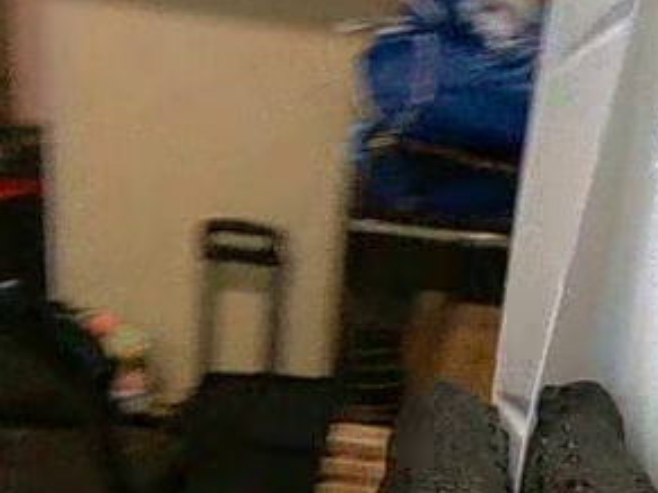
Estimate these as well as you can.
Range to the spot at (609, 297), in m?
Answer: approximately 0.093 m
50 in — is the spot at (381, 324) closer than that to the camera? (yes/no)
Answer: yes
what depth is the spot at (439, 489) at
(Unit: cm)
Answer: approximately 7.0 cm
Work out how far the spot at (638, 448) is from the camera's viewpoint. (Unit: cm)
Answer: approximately 9.0 cm
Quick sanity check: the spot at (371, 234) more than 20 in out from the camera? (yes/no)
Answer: yes
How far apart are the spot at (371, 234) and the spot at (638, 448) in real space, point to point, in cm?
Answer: approximately 80.0 cm
